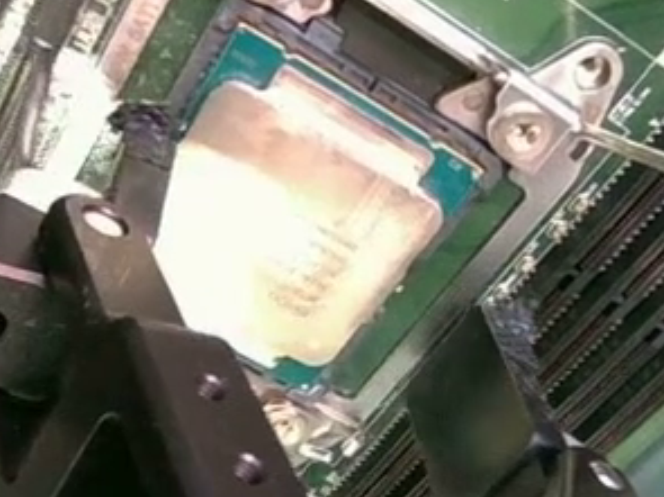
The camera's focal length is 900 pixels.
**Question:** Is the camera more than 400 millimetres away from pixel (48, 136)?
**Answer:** No

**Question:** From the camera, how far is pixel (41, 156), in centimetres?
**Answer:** The depth is 14.5 centimetres.

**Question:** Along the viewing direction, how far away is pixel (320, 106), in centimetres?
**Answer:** Close to 13.4 centimetres.

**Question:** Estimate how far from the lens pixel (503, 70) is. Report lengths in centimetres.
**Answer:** Maybe 14.0 centimetres.

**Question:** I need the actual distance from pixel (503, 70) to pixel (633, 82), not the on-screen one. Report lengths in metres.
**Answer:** 0.022 metres

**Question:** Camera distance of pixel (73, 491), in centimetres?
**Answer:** Approximately 8.7 centimetres.

